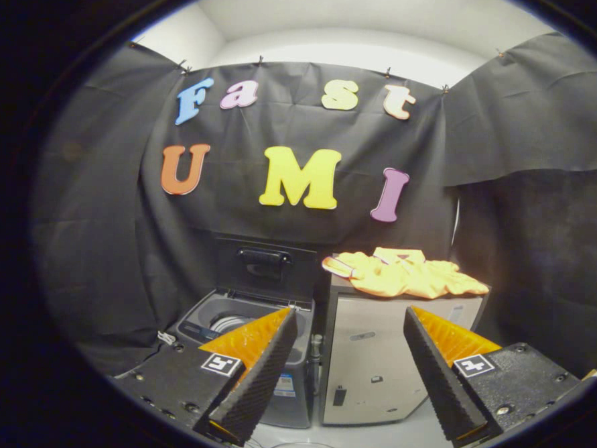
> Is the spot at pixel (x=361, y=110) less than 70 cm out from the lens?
no
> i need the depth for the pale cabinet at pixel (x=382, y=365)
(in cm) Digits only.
37.1
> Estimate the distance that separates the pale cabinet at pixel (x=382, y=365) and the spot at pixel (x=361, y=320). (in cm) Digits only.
17.3
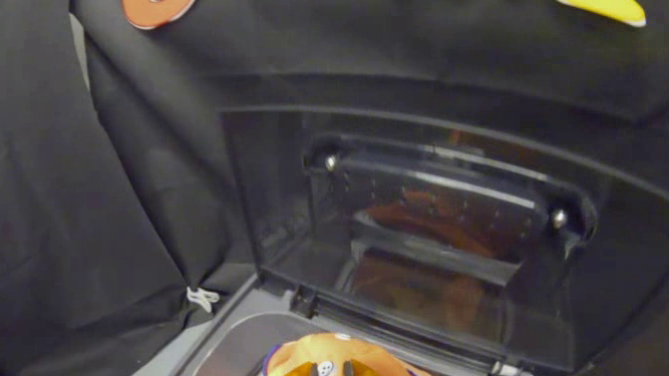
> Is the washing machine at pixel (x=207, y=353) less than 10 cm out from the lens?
no
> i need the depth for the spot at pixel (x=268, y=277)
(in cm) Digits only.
31.4
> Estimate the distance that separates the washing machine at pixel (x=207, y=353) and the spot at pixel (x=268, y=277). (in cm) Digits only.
11.0
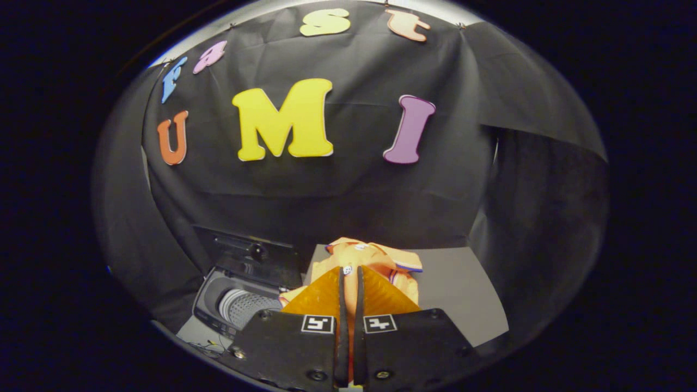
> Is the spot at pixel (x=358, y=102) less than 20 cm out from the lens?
no
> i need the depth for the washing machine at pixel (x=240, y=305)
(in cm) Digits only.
34.5
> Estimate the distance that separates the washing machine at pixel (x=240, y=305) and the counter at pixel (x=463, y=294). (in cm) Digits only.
59.1
